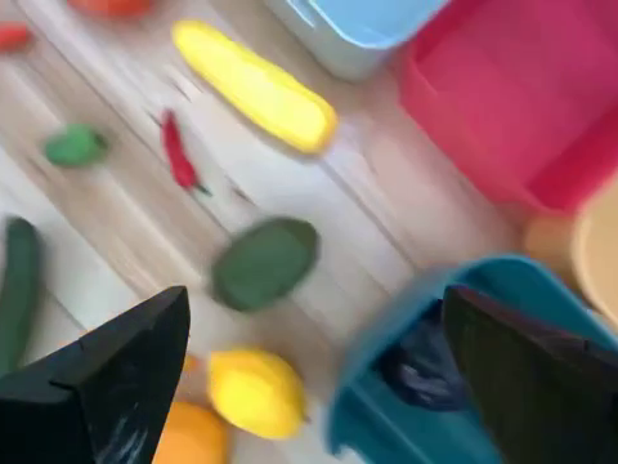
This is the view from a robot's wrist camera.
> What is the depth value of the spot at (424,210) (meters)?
0.291 m
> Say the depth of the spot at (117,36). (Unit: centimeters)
27.9 cm
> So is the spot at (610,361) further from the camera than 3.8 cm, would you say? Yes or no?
yes
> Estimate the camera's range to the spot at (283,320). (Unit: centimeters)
29.0 cm
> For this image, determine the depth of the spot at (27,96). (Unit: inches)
10.9 in
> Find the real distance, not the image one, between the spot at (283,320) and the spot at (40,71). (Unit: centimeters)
24.3 cm
